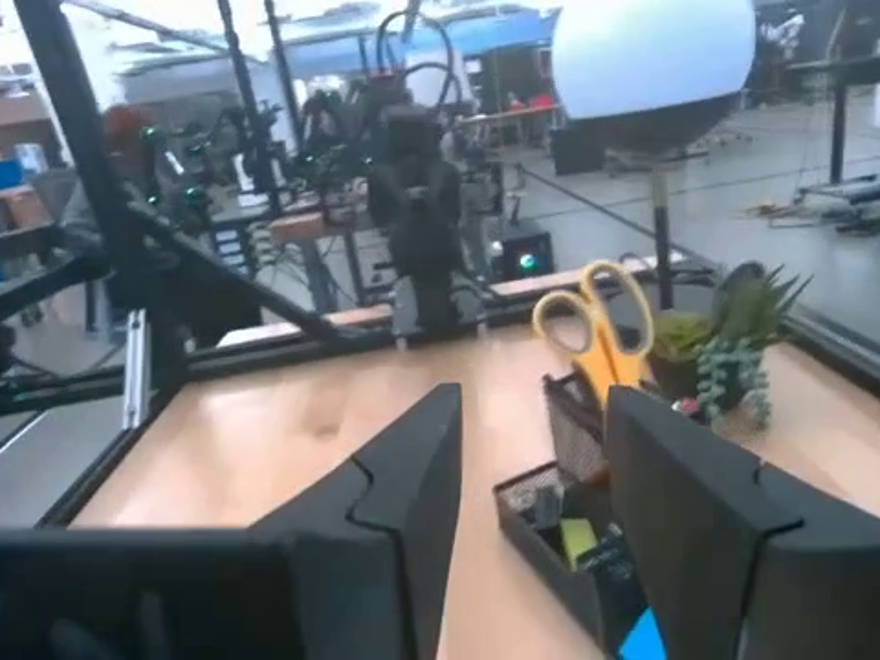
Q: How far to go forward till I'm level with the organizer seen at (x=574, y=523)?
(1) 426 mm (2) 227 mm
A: 2
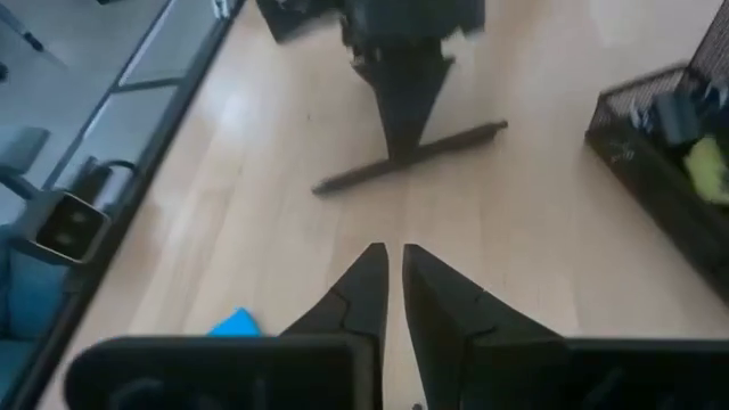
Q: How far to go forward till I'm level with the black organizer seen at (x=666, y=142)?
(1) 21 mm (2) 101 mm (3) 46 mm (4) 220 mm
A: 2
